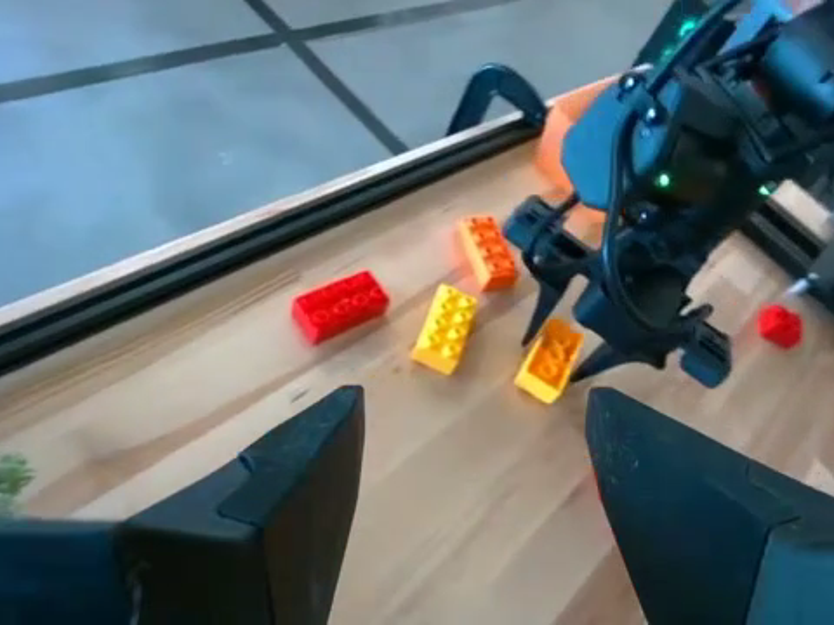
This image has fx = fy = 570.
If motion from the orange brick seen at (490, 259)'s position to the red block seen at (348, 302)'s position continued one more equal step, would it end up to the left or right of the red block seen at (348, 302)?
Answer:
left
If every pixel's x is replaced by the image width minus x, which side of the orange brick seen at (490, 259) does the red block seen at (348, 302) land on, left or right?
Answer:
right
